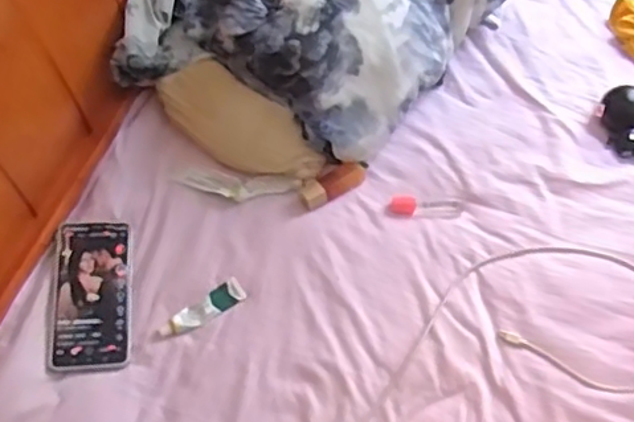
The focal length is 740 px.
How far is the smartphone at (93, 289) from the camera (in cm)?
77.6
